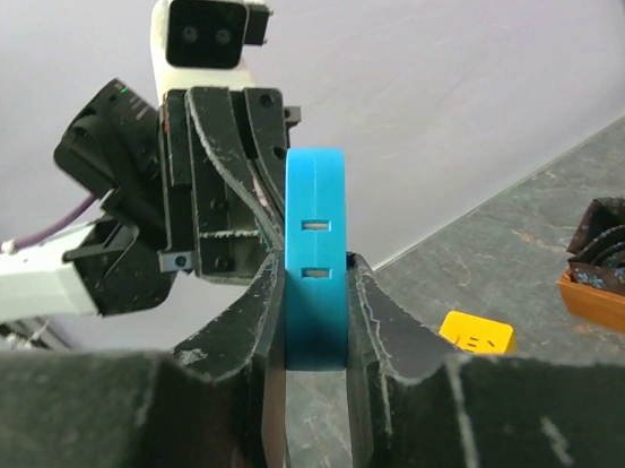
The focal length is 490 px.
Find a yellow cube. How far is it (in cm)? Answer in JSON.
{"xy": [480, 336], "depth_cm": 41.6}
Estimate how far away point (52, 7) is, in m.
0.580
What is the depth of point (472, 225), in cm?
69.2
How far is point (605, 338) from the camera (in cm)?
45.3
